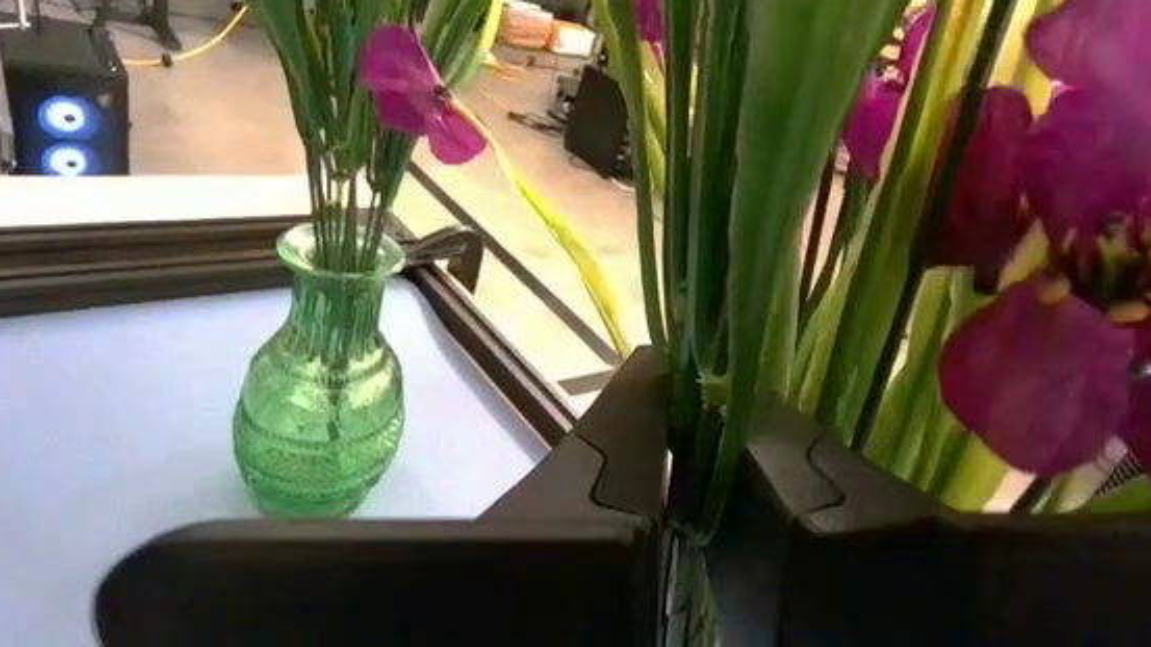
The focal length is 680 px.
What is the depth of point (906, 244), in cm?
9.9
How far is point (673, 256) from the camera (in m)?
0.084
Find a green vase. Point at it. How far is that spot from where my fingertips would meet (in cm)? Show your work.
Where the fingertips would meet: pixel (688, 380), depth ~ 10.9 cm
Green vase: pixel (319, 417), depth ~ 28.3 cm
Ahead = object depth - fingertip depth = 28.3 - 10.9 = 17.4 cm
Right of the fingertips ~ -13.8 cm
Down from the fingertips ~ 4.5 cm
Distance = sqrt(ahead**2 + right**2 + down**2) = sqrt(17.4**2 + (-13.8)**2 + 4.5**2) = 22.7 cm
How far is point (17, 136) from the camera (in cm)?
150.1
